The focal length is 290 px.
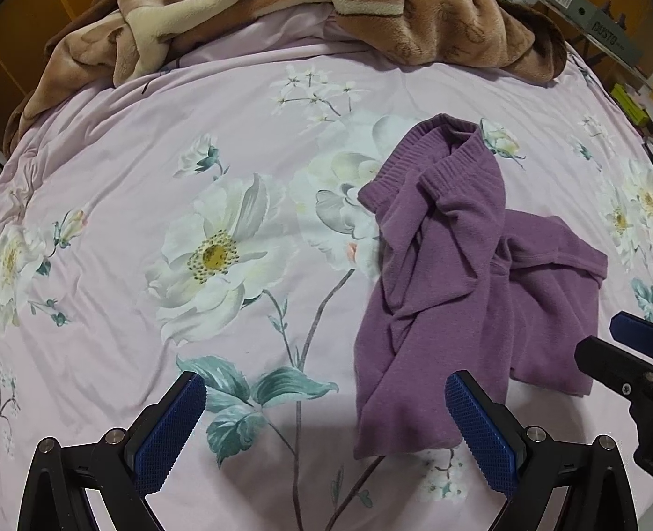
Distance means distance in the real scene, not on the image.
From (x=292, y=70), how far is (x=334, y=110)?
3.75 inches

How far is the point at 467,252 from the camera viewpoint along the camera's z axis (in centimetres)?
18.6

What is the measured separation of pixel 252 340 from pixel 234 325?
0.067 feet

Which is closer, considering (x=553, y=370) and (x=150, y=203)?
(x=553, y=370)

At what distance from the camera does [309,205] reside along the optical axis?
0.266 metres

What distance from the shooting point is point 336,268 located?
0.250 metres

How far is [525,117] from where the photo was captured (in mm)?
321

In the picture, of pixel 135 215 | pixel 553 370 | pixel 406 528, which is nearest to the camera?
pixel 406 528

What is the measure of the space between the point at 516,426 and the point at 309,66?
0.421 meters

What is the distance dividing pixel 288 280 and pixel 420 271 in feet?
0.362

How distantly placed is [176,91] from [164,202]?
18.2 cm

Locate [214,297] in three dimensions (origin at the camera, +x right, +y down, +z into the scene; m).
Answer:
(-0.099, 0.027, 0.241)

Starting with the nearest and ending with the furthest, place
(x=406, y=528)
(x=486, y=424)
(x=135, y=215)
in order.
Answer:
1. (x=486, y=424)
2. (x=406, y=528)
3. (x=135, y=215)

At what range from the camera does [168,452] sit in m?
0.066

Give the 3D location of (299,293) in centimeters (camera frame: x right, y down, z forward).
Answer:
(-2.2, 2.4, 24.2)

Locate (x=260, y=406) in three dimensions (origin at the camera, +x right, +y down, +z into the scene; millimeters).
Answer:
(-53, 112, 208)

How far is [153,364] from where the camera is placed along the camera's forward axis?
8.39 inches

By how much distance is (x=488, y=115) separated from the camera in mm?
311

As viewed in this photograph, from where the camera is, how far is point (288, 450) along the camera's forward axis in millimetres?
193

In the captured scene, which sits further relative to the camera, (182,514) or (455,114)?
(455,114)

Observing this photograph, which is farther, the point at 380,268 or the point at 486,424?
the point at 380,268

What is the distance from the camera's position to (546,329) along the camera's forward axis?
199 millimetres

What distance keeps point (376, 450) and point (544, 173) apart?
0.367 metres
